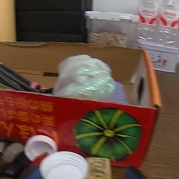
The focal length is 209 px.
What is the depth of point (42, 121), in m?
0.188
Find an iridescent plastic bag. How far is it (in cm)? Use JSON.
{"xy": [86, 78], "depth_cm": 19.2}
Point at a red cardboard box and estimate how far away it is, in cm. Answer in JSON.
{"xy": [16, 103], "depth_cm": 18.3}
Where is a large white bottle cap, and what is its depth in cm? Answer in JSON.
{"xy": [63, 172], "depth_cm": 17.4}
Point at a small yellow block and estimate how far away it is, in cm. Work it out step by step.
Position in the image: (99, 173)
Opposite edges: (87, 173), (111, 175)
Span in pixels = sqrt((111 - 87)**2 + (175 - 173)**2) = 24 px
True span ~ 2.1 cm
Distance from the camera = focal length * true span / span in pixels = 209 * 2.1 / 24 = 18.3 cm
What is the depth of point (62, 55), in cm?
38.3
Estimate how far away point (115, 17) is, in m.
0.434
